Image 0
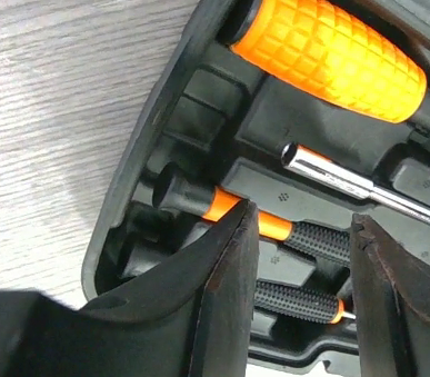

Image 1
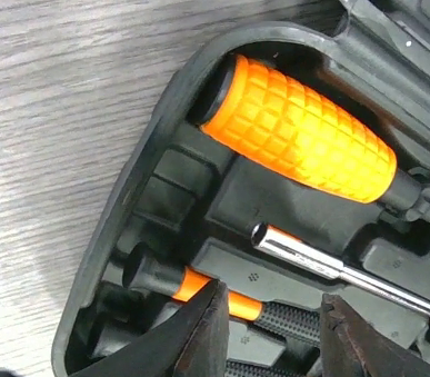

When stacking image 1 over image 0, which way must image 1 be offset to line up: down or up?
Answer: up
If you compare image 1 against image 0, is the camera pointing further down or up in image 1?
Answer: up
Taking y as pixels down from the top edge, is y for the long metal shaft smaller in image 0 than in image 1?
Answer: yes
